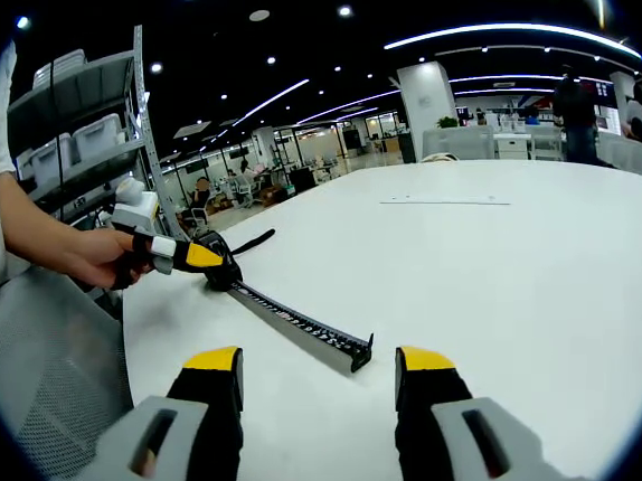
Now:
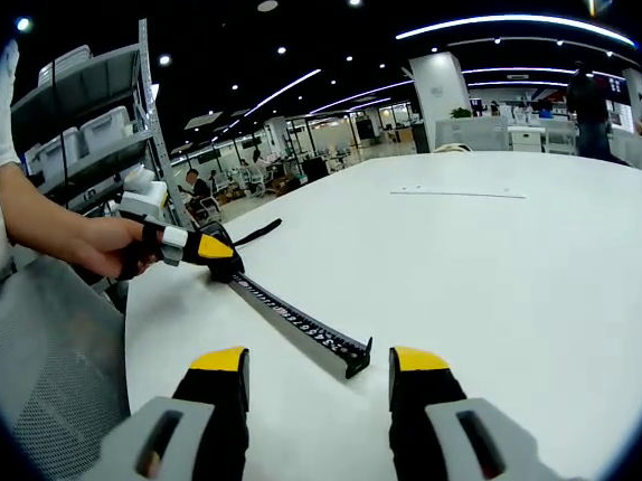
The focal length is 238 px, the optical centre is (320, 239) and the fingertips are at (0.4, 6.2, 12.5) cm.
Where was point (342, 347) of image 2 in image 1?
[346, 344]
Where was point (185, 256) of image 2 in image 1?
[175, 265]
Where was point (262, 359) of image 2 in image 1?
[267, 360]
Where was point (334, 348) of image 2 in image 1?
[338, 345]
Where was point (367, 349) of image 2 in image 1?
[369, 345]
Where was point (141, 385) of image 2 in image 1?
[143, 390]
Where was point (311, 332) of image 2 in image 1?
[315, 333]
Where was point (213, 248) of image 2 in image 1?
[201, 257]
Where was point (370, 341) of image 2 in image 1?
[371, 338]
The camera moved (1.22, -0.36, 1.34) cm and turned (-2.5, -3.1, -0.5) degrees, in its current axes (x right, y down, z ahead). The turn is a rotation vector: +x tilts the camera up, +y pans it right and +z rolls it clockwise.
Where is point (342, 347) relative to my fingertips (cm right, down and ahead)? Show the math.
Same point in image 1: (346, 344)
Lens distortion: small
Corrected for the turn = (346, 344) rotated by (2.5, 3.1, 0.5) degrees = (358, 333)
Shift in x = 358 - 342 = 16 px
Pixels from centre = 358 - 320 = 38 px
Depth = (focal length × move right - pixels from centre × move ahead) / shift = (238 × 1.22 - 38 × 1.34) / 16 = (290.36 - 50.92) / 16 = 239.44 / 16 = 15.0 cm
Right of the camera ≈ 1.5 cm
Down from the camera ≈ 7.3 cm
From the fingertips = (right, down, depth) - fingertips = (1.5, 7.3, 15.0) - (0.4, 6.2, 12.5) = (1.1, 1.1, 2.5) cm
Would closing now pinch that exact spot? no
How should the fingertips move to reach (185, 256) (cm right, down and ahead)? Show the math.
Same point in image 1: (175, 265)
Lens distortion: too large to triangulate
Estimated depth ≈ 29.8 cm
Right of the camera ≈ -19.1 cm
Down from the camera ≈ 2.5 cm
From the fingertips = (right, down, depth) - fingertips = (-19.1, 2.5, 29.8) - (0.4, 6.2, 12.5) = (-19.5, -3.7, 17.3) cm
Would closing now pinch that exact spot? no
